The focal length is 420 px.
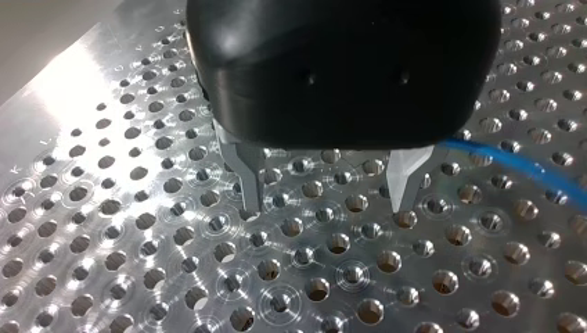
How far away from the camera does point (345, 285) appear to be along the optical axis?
0.504 ft

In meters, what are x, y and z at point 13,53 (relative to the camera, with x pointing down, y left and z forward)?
(-0.084, 0.190, 0.279)

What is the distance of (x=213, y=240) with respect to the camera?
17.2cm

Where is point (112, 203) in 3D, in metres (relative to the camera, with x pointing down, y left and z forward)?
(0.011, 0.083, 0.190)

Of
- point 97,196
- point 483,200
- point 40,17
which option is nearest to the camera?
point 483,200

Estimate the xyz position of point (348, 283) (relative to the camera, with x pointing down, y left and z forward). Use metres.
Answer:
(0.038, -0.018, 0.154)

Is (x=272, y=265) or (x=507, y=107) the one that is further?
(x=507, y=107)

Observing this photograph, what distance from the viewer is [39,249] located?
18.0cm

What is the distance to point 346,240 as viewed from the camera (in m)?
0.17

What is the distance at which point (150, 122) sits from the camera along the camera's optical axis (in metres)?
0.22

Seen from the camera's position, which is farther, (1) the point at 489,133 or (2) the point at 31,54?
(2) the point at 31,54

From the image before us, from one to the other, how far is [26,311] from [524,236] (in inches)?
7.53

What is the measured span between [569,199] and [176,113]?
0.18 metres

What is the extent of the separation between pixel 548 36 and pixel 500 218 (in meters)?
0.12

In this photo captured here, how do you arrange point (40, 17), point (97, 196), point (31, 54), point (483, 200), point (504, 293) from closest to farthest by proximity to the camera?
point (504, 293) → point (483, 200) → point (97, 196) → point (31, 54) → point (40, 17)

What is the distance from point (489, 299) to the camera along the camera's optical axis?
14.4 cm

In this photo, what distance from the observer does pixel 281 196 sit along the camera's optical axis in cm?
18.1

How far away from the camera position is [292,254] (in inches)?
6.45

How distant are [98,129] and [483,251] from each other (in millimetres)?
191

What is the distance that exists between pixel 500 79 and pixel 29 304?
0.751 ft

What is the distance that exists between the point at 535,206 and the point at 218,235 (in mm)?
126

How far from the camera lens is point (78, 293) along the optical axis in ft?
0.54
